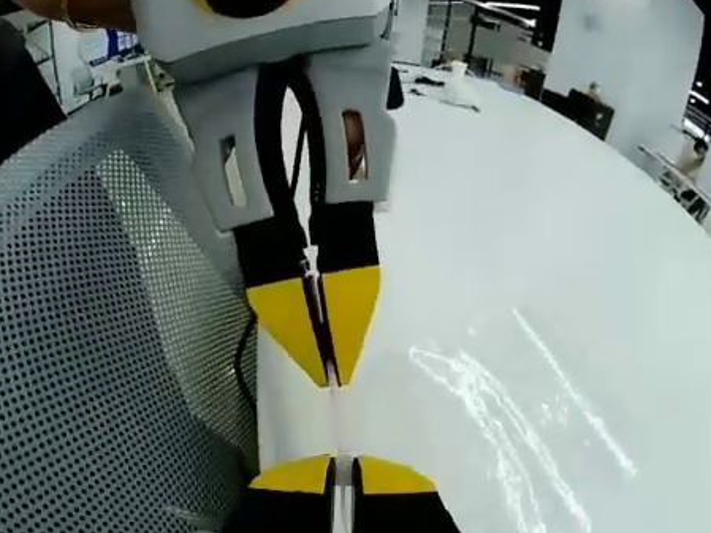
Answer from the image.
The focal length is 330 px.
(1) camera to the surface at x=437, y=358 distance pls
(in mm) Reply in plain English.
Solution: Relative to the camera, the surface at x=437, y=358 sits at a depth of 207 millimetres.
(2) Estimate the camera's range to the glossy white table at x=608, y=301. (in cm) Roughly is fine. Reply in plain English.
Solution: Measured from the camera, the glossy white table at x=608, y=301 is 27 centimetres away.
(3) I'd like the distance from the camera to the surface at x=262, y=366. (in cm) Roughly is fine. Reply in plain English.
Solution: From the lens, the surface at x=262, y=366 is about 19 centimetres away.
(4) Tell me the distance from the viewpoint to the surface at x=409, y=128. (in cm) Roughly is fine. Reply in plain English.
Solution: The surface at x=409, y=128 sits 55 centimetres from the camera.
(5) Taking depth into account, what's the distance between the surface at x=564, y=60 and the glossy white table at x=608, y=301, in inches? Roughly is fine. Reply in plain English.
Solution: The estimated distance from the glossy white table at x=608, y=301 to the surface at x=564, y=60 is 116 inches.
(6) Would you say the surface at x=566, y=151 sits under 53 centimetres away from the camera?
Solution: no
